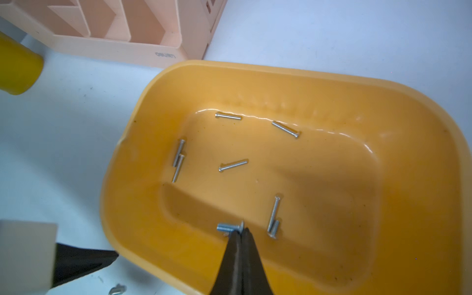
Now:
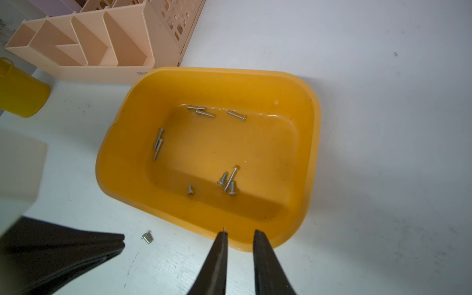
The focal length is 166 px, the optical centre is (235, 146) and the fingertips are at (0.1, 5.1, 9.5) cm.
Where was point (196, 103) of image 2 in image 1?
[229, 108]
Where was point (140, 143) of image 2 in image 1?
[157, 157]
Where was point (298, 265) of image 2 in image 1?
out of view
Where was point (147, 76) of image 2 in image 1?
[170, 70]
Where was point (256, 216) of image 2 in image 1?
[316, 274]
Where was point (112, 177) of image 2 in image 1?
[119, 213]
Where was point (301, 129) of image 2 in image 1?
[390, 162]
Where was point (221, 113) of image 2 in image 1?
[263, 125]
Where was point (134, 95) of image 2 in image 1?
[149, 97]
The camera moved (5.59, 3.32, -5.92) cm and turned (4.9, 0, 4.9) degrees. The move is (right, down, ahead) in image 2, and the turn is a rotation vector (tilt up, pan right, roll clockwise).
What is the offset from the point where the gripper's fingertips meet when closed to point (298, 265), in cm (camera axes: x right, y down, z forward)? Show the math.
Same point in image 1: out of view, so can't triangulate
Depth by eye ≈ 17.2 cm
Right of the camera ≈ 6.5 cm
Down from the camera ≈ 11.6 cm
Offset = (right, down, depth) − fingertips = (6.5, 11.6, 17.2) − (0.1, 5.1, 9.5) = (6.4, 6.5, 7.7) cm
Would the fingertips close on that exact spot? no
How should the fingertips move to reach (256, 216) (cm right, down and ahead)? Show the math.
Same point in image 1: (316, 274)
Lens distortion: small
Corrected for the turn = (316, 274) rotated by (-4.9, 0, -4.9) degrees = (334, 290)
Disparity in x = 334 − 256 = 78 px
Pixels from centre = 334 − 235 = 99 px
Depth = (focal length × move right − pixels from centre × move ahead) / disparity = (166 × 5.59 − 99 × (-5.92)) / 78 = (927.94 − (-586.08)) / 78 = 1514.02 / 78 = 19.4 cm
Right of the camera ≈ 2.4 cm
Down from the camera ≈ 7.6 cm
Offset = (right, down, depth) − fingertips = (2.4, 7.6, 19.4) − (0.1, 5.1, 9.5) = (2.3, 2.5, 9.9) cm
Would the fingertips close on that exact spot? no
